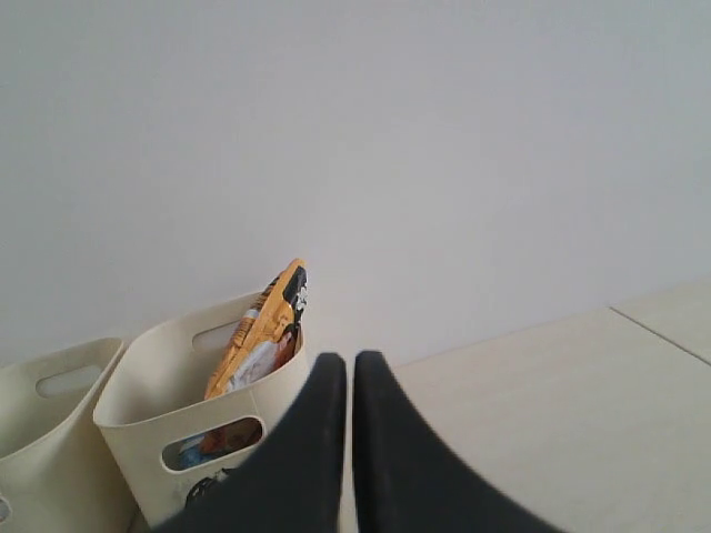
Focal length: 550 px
The camera's distance to the spot at pixel (109,282) comes out to 62.4 cm.
The spot at pixel (534,384) appears at a camera distance of 57.0 cm.
Of the spot at pixel (370,509) and the spot at pixel (350,204), the shallower in depth is the spot at pixel (370,509).
Seen from the camera, the spot at pixel (341,225) lies at a depth of 63.1 cm.
